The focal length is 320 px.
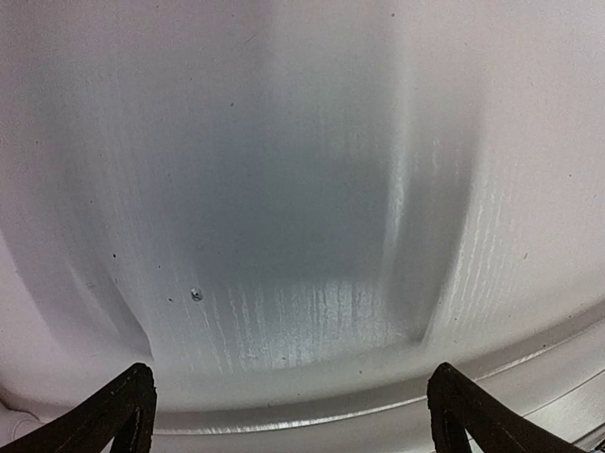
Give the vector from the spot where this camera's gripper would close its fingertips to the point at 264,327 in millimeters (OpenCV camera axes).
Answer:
(-10, -19, 2)

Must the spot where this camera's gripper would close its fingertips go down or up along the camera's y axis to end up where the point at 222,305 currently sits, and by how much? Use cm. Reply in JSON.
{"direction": "up", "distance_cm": 2.7}

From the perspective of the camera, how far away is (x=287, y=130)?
0.071 m

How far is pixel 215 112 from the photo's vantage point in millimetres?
68

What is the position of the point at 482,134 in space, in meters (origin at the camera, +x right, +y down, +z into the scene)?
(0.050, -0.023, 0.073)

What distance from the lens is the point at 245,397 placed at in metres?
0.112

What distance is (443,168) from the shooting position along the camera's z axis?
0.077 meters

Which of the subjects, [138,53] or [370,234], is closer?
[138,53]

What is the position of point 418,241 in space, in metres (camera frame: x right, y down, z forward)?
(0.035, 0.006, 0.085)

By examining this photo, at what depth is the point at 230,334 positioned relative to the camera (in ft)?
0.316

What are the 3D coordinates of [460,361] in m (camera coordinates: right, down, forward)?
(0.069, 0.059, 0.112)

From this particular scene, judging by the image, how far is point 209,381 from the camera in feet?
0.351

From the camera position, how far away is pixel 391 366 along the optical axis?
109 mm

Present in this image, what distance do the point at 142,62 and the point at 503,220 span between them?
10.7 centimetres

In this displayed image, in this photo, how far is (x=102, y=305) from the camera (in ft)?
0.294

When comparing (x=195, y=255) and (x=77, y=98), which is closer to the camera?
(x=77, y=98)

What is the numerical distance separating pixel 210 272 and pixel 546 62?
0.373 ft

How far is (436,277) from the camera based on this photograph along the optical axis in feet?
0.300

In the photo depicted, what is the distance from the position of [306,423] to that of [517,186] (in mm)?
124

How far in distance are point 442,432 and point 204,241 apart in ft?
0.305

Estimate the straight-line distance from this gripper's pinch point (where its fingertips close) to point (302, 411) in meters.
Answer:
0.038

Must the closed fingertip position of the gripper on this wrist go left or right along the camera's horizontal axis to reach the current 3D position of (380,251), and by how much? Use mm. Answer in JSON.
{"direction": "right", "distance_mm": 23}

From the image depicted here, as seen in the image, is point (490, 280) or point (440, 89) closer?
point (440, 89)

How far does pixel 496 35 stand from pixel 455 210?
50 millimetres
